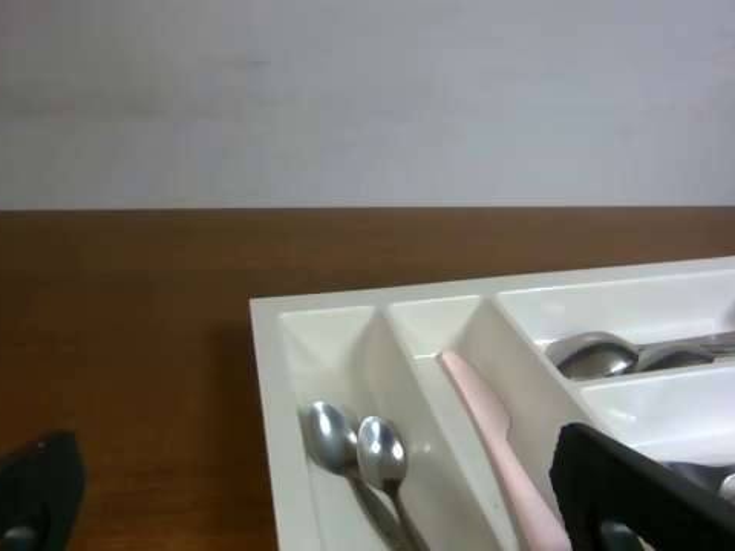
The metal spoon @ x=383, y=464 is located 0.20 metres from the end effector's fingertips.
